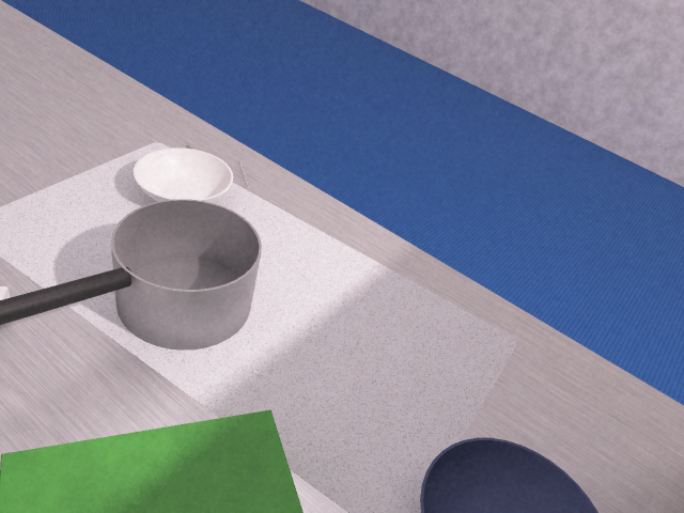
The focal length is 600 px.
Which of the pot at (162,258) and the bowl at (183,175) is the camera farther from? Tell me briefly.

The bowl is further.

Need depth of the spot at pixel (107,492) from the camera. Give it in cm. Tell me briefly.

Its depth is about 47.5 centimeters.

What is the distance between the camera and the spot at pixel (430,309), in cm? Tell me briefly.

Roughly 82.9 centimeters from the viewpoint.

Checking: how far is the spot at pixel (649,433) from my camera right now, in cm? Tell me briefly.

73.7 centimeters, roughly.

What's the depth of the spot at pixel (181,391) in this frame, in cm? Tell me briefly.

Depth: 64.1 centimeters.

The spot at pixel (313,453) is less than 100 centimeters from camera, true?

Yep

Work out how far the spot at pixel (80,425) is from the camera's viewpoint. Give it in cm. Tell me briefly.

Depth: 58.5 centimeters.

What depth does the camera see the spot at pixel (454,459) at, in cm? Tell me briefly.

Its depth is about 61.6 centimeters.

